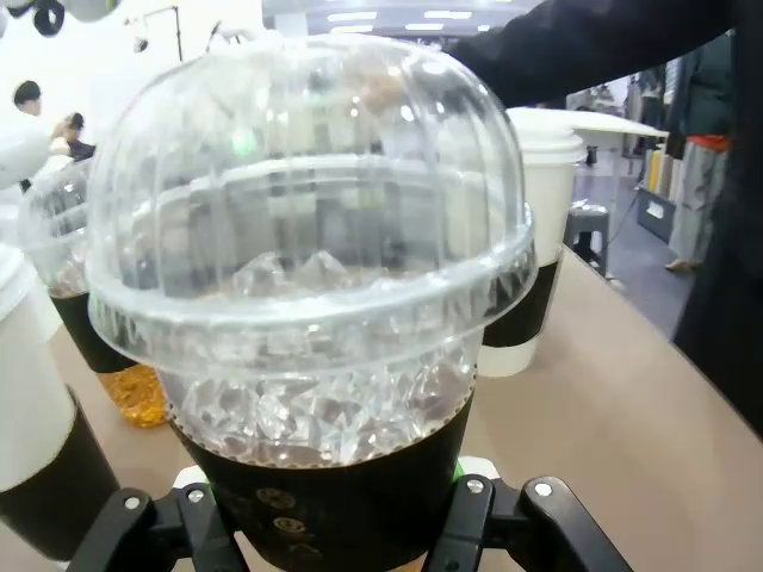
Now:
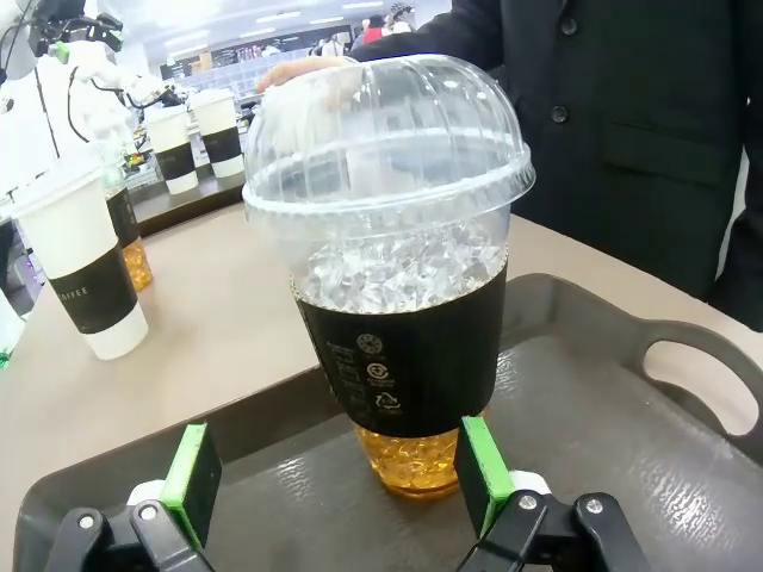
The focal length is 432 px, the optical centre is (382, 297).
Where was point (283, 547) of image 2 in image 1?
out of view
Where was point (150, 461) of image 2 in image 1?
out of view
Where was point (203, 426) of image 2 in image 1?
out of view
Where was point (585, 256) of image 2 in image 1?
out of view
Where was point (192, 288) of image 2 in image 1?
hidden
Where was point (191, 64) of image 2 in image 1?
hidden
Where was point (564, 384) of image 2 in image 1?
out of view
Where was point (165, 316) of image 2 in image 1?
hidden
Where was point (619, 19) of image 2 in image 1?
out of view
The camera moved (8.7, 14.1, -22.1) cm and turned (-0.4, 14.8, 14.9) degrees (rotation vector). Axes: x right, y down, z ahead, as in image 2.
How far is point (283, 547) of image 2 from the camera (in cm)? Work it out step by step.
Same point in image 1: out of view, so can't triangulate
Estimated depth ≈ 17.6 cm
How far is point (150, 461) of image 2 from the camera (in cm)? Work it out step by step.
Same point in image 1: out of view, so can't triangulate
Estimated depth ≈ 20.8 cm
